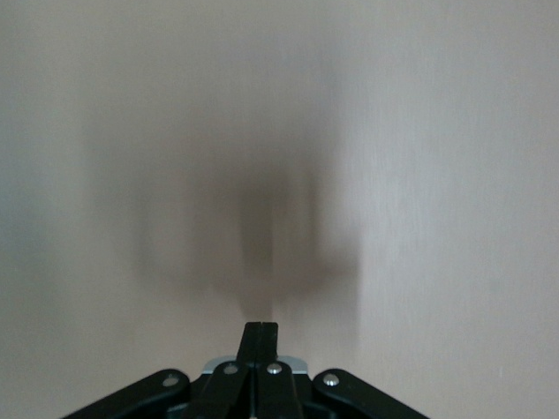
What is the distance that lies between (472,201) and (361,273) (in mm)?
61

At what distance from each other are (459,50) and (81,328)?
237 millimetres

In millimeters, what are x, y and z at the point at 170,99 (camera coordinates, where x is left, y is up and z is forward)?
(52, 53, 165)

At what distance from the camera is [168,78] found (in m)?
0.164

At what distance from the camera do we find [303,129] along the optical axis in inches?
6.33

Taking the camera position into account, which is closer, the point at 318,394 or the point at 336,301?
the point at 318,394

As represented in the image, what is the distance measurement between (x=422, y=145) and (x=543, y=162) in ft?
0.177

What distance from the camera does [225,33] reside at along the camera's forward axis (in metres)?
0.158

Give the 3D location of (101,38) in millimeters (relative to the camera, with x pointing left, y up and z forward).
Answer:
(86, 83, 165)

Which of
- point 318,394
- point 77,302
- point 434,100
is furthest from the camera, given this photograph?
point 77,302

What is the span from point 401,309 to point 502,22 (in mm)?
136

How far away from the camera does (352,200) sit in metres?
0.163

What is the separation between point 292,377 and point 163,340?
0.322 ft

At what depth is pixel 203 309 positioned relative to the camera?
180 millimetres

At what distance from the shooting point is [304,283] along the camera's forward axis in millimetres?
172

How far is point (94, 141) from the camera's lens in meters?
0.173

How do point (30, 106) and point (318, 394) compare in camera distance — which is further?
point (30, 106)

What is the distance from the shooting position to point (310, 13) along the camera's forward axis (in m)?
0.153

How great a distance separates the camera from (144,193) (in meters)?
0.174

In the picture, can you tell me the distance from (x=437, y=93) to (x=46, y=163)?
0.643 ft

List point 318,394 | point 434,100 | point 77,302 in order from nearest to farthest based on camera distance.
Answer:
point 318,394
point 434,100
point 77,302

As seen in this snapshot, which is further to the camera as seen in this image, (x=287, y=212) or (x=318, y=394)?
(x=287, y=212)

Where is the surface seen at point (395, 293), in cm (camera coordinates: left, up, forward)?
(-5.7, -4.1, 16.7)
